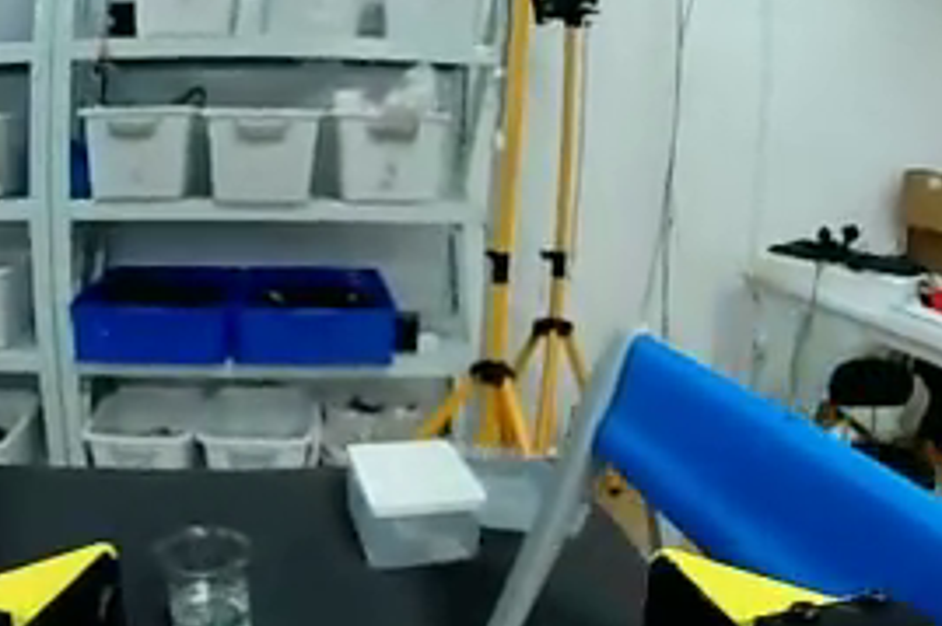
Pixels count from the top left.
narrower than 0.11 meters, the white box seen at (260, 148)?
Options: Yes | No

No

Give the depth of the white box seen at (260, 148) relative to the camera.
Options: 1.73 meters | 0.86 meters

1.73 meters

